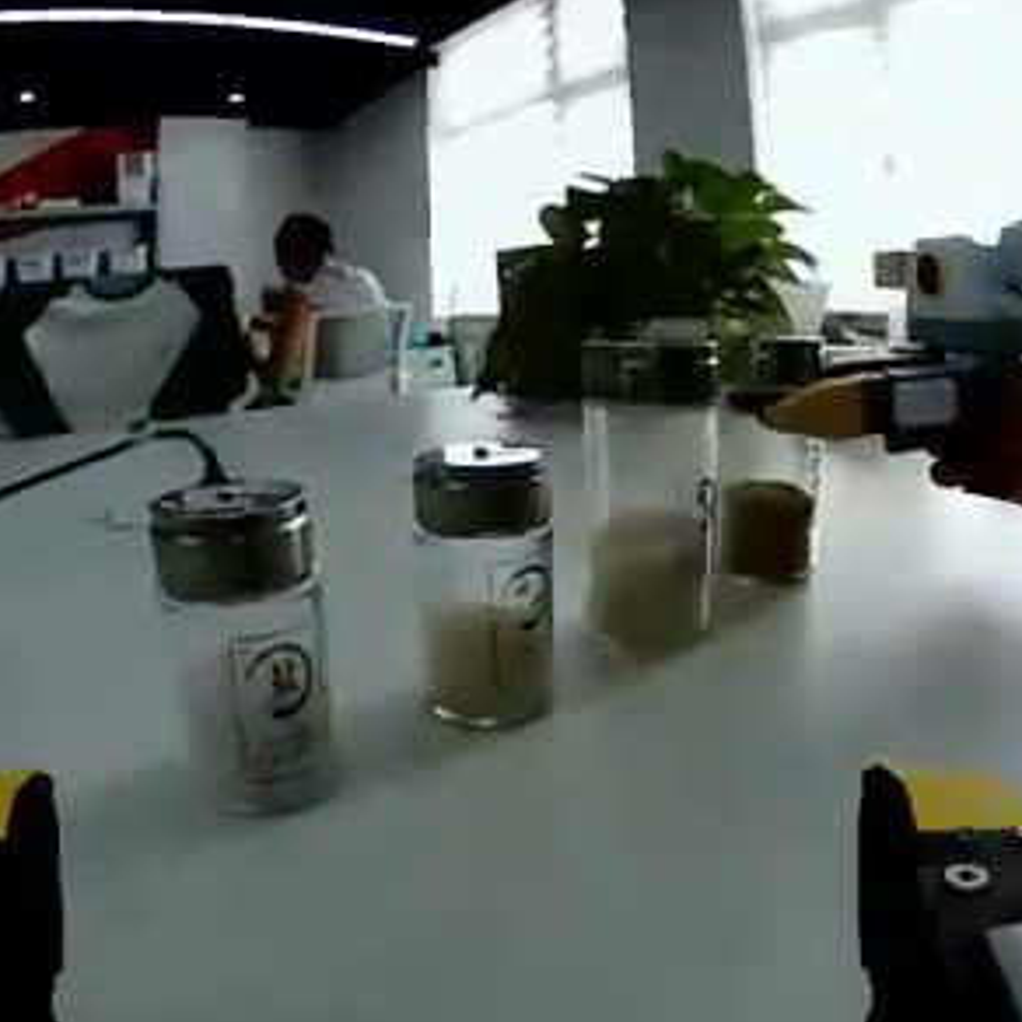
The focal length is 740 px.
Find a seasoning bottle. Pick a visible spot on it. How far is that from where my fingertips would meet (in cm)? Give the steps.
Where the fingertips would meet: at (450, 744), depth ≈ 12.4 cm
Seasoning bottle: at (477, 495), depth ≈ 22.0 cm
Ahead = object depth − fingertip depth = 22.0 − 12.4 = 9.6 cm
Right of the fingertips ≈ 0.6 cm
Down from the fingertips ≈ -4.0 cm
Total distance = √(ahead² + right² + down²) = √(9.6² + 0.6² + (-4.0)²) = 10.4 cm
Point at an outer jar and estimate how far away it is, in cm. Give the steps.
Pixel: (645, 390)
Edge pixels: (593, 498), (712, 498)
Apparent size = 712 − 593 = 119 px
Real size ≈ 4.7 cm
Depth = focal length × real size ÷ apparent size = 740 × 4.7 ÷ 119 = 29.2 cm
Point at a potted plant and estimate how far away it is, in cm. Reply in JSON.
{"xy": [687, 243], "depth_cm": 88.3}
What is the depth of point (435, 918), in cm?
14.5
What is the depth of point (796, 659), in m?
0.264
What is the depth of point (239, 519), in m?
0.174
